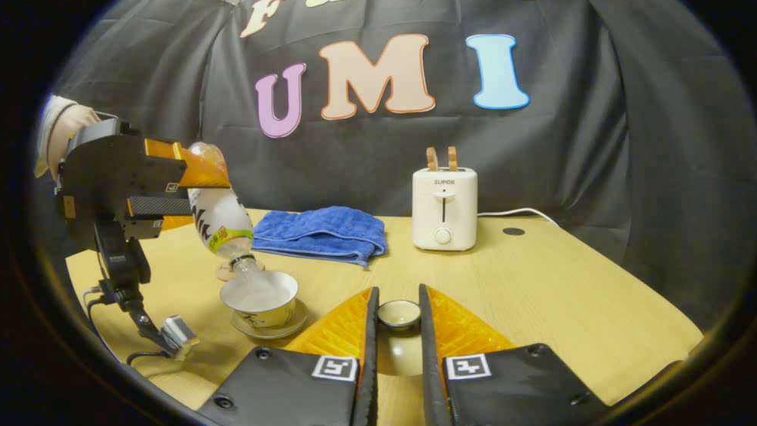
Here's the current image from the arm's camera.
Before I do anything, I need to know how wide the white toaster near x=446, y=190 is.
12.8 centimetres
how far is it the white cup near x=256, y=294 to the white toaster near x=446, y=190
36.6 centimetres
